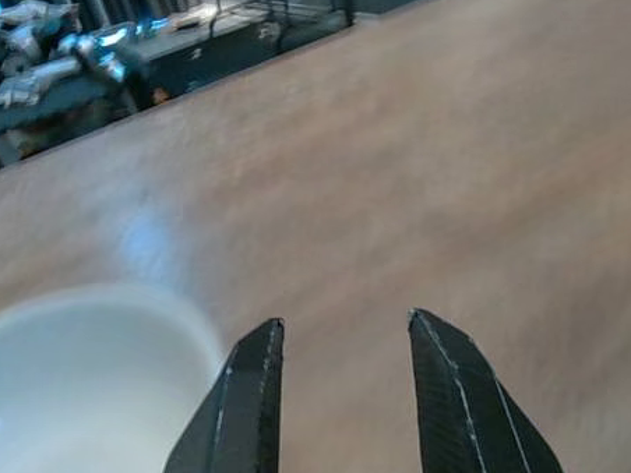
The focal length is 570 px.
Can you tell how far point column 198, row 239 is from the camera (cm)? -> 33.9 cm.
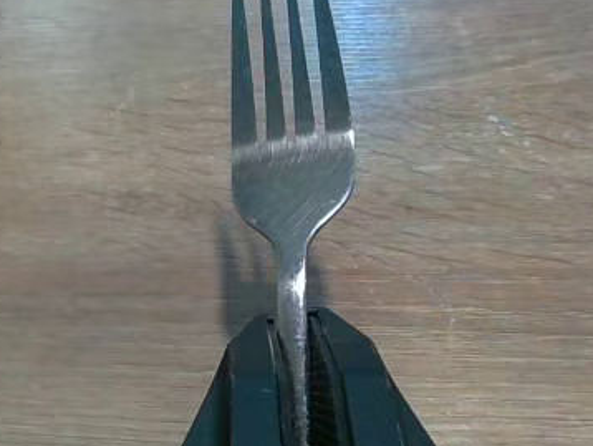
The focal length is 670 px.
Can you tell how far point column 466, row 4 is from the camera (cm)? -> 21.7 cm.
